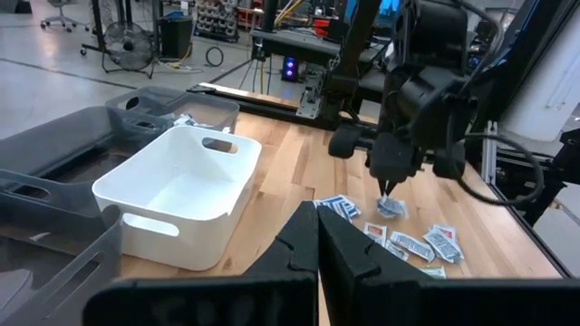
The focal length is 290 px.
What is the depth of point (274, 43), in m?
1.214
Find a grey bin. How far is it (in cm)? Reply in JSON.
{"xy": [59, 243], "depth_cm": 33.0}
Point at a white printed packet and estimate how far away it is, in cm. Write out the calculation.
Pixel: (420, 248)
Opposite edges: (392, 235), (434, 256)
Size in pixels = sqrt((434 - 392)**2 + (256 - 235)**2) = 47 px
True size ~ 6.6 cm
Depth = focal length * true size / size in pixels = 290 * 6.6 / 47 = 40.7 cm
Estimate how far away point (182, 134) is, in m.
0.470
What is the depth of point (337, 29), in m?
1.236
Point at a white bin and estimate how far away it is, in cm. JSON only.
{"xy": [178, 188], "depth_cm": 46.1}
